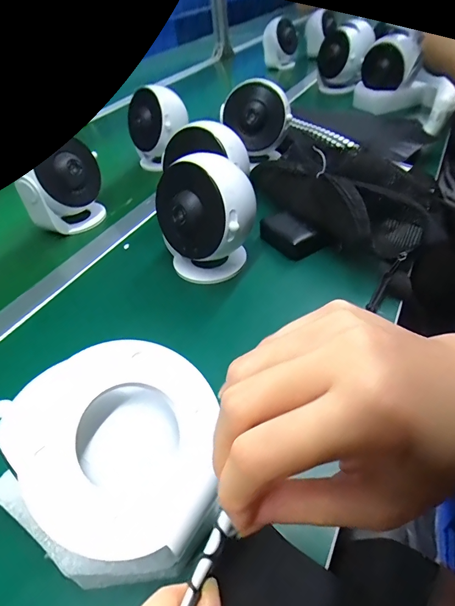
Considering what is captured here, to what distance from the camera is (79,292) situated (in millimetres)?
447

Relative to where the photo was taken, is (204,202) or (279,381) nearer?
(279,381)

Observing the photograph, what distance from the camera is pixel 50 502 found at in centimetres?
13.5

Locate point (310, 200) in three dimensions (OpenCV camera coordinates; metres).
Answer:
(0.095, -0.117, 0.419)

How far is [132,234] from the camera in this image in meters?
0.484

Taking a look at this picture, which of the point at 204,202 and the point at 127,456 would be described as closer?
the point at 127,456

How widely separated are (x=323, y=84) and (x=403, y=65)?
0.213m

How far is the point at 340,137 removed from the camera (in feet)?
1.907

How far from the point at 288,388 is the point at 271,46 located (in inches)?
48.23

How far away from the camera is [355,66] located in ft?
2.587

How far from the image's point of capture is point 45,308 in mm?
424

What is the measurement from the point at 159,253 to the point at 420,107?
0.662 meters

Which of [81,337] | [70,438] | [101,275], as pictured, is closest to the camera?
[70,438]

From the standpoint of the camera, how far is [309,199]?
0.420 m

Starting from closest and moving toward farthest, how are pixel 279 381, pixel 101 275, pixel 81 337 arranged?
pixel 279 381 → pixel 81 337 → pixel 101 275

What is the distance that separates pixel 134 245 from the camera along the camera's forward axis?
479 millimetres

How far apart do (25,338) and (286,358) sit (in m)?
0.360

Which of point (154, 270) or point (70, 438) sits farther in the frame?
point (154, 270)

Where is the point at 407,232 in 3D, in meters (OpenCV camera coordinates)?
(0.207, -0.081, 0.423)

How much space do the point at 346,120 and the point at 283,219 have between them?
1.359ft

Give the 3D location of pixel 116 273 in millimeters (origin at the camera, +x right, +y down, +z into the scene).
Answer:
(-140, -38, 463)

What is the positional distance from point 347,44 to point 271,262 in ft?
2.150

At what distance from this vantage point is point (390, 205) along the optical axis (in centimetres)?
40.9
